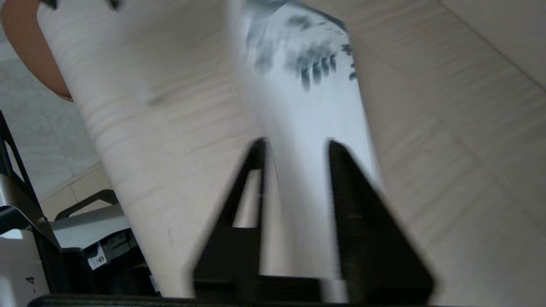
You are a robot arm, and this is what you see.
What's the z-distance of the spot at pixel x=434, y=55 from the camera? Roughly is fine. Spell it out. Answer: Ten inches.
As seen in the photo, which lies farther from the camera: the spot at pixel x=44, y=22 or the spot at pixel x=21, y=185? Answer: The spot at pixel x=21, y=185.
Any idea how far the spot at pixel x=143, y=70 is from the spot at pixel x=21, y=185? Roughly is fine. Spell it out. Answer: Twelve inches.
The spot at pixel x=240, y=111 is how far from the camera? Roughly is fine. Spell it out. Answer: Ten inches.
What's the as-the-crow-flies distance from the spot at pixel x=44, y=22 to the spot at pixel x=240, y=111? Roughly is fine. Spell it out. Answer: Nine inches.
From the camera, how far is the spot at pixel x=436, y=119? Roughly is fine. Spell it out. Answer: Nine inches.
